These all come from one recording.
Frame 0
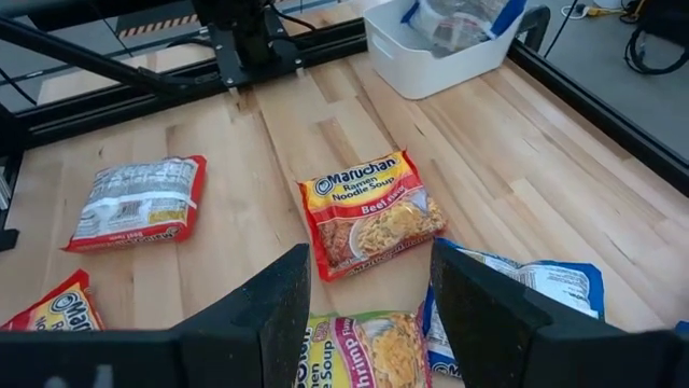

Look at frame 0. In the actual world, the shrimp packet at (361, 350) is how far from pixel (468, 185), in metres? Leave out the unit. 0.228
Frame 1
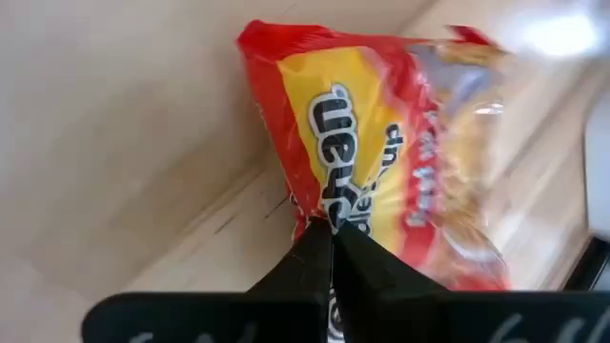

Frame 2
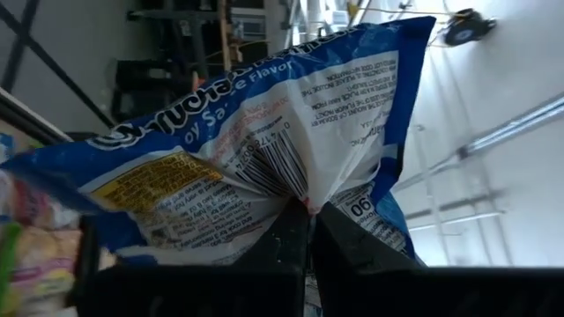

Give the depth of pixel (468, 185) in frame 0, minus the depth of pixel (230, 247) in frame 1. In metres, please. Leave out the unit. 0.280
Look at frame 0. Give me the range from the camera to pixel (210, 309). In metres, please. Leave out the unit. 0.064
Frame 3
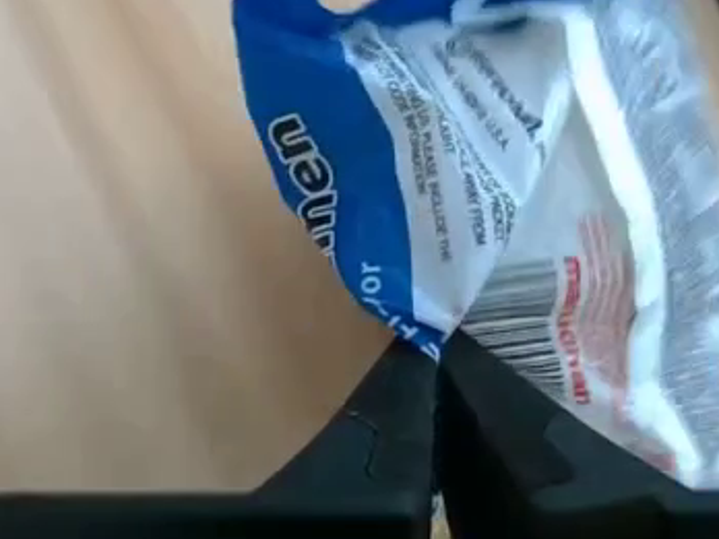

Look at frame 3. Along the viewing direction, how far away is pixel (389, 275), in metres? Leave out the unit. 0.101
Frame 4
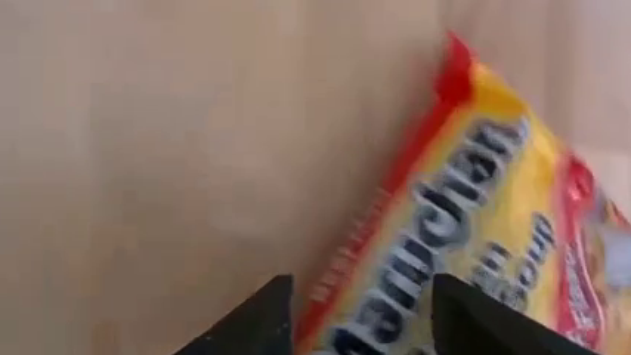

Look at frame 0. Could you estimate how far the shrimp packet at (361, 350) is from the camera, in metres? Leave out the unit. 0.261
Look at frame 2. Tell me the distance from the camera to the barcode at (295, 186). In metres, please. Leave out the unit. 0.101
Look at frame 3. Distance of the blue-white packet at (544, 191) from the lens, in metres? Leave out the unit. 0.110
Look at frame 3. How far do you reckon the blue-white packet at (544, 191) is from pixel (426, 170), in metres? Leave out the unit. 0.023
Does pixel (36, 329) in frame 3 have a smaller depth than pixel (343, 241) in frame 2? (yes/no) No.
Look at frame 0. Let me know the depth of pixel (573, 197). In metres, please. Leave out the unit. 0.376
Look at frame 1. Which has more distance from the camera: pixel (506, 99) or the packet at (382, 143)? pixel (506, 99)
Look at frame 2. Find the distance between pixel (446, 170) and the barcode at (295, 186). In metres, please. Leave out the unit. 2.769
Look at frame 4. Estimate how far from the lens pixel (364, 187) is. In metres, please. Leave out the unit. 0.135
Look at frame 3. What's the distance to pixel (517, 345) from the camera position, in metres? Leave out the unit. 0.109
